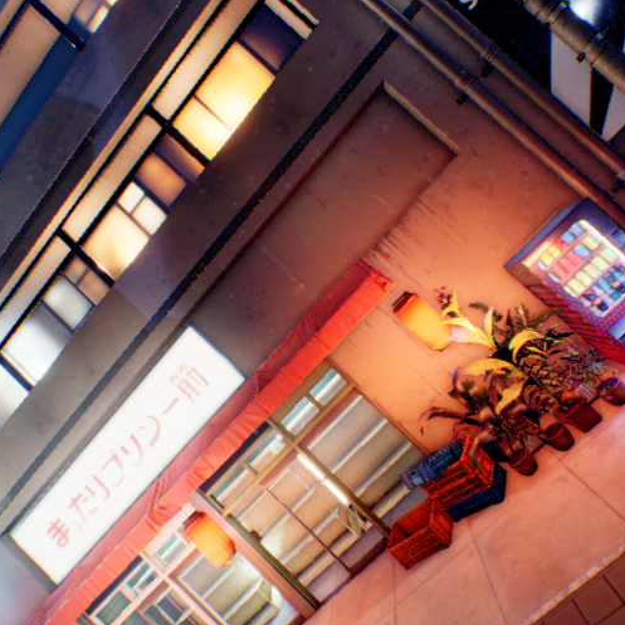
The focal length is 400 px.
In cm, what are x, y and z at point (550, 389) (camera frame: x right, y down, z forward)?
(344, 112, 572)

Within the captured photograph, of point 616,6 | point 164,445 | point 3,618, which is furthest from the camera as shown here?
point 3,618

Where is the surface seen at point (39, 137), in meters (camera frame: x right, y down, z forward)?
(-4.90, -3.11, 7.49)

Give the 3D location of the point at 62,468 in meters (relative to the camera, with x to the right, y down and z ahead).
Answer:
(-5.04, 3.16, 7.99)

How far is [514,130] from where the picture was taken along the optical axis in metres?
5.82

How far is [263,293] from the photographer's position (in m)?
7.18

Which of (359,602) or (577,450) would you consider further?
(359,602)

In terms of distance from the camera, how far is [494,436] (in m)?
6.21

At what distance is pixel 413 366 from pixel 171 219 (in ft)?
15.8

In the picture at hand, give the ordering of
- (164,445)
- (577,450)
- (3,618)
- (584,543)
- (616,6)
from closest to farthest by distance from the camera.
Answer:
(584,543)
(577,450)
(616,6)
(164,445)
(3,618)

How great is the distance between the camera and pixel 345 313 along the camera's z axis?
5703 millimetres

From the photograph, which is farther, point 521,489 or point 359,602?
point 359,602

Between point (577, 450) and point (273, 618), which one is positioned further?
point (273, 618)

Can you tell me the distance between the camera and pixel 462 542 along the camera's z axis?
17.3ft

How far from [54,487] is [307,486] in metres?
5.13

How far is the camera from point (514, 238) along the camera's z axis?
6188 mm

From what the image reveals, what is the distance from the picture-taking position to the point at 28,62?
836 cm

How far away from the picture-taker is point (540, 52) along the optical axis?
588cm

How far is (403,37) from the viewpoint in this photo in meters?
6.09

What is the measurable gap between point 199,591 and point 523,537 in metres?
8.25

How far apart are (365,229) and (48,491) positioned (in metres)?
8.12

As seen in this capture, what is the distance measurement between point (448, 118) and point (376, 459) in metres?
6.57

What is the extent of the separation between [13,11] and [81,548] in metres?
10.2
